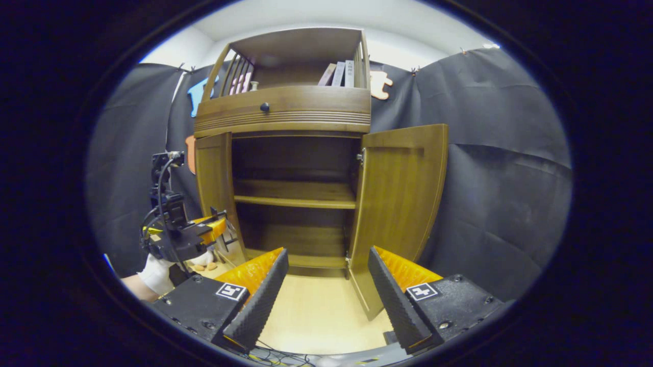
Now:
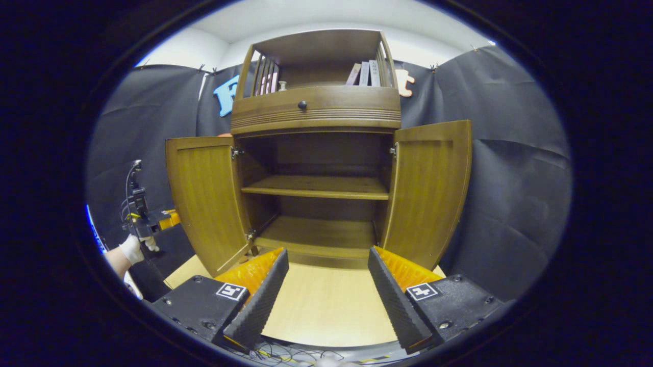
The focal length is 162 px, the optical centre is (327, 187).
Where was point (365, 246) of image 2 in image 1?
[336, 255]
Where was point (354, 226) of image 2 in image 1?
[322, 235]
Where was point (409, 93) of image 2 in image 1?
[385, 95]
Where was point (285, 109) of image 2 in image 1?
[249, 112]
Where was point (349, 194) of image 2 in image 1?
[313, 202]
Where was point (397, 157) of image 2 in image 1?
[364, 163]
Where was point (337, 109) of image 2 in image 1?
[302, 111]
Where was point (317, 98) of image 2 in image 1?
[281, 99]
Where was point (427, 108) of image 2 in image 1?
[403, 112]
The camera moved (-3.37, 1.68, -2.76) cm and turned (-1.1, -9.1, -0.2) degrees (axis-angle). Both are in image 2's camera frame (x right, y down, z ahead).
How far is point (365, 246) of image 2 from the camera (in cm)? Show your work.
Match in image 1: (336, 255)
Lens distortion: too large to triangulate
Depth by eye ≈ 63.5 cm
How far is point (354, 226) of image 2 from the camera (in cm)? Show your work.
Match in image 1: (322, 235)
Lens distortion: too large to triangulate
Depth by eye ≈ 81.6 cm
